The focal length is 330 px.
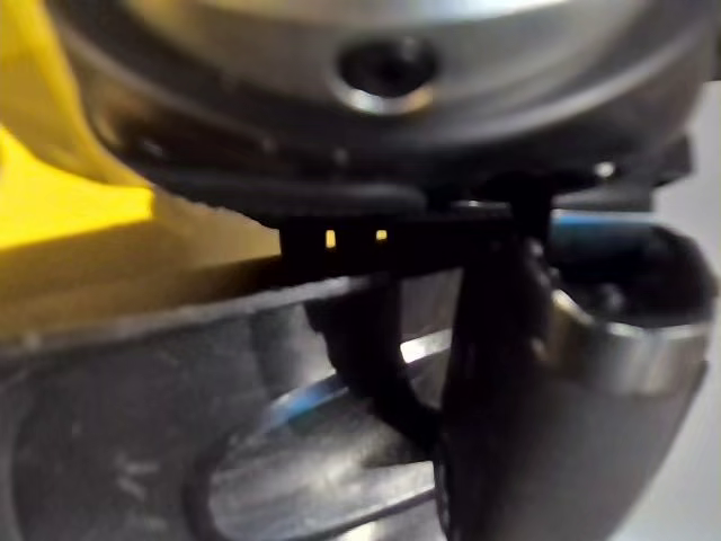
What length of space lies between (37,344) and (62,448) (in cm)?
2.4

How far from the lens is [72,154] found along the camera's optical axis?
92 mm

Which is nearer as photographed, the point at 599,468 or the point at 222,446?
the point at 599,468

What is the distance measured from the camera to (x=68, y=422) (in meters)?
0.07

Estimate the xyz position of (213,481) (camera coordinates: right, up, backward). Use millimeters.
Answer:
(-44, -52, -91)

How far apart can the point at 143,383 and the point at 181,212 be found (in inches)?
2.24

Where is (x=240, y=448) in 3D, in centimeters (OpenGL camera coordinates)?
(-3.7, -4.3, -9.3)

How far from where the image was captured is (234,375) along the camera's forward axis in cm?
8.8

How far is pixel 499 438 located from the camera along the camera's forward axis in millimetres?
59

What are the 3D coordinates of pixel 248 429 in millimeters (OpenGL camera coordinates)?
(-35, -39, -93)

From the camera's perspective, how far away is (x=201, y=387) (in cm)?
8.5

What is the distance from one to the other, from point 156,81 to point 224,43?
11mm

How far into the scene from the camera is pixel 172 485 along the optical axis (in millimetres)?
86

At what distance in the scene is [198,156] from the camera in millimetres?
51

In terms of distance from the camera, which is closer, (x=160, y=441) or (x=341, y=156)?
(x=341, y=156)

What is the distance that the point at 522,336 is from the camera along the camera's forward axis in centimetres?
5.1

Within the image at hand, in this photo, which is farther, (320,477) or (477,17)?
(320,477)

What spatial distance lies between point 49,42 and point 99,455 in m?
0.10

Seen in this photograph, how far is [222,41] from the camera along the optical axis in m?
0.04

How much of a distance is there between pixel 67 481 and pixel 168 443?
21 mm
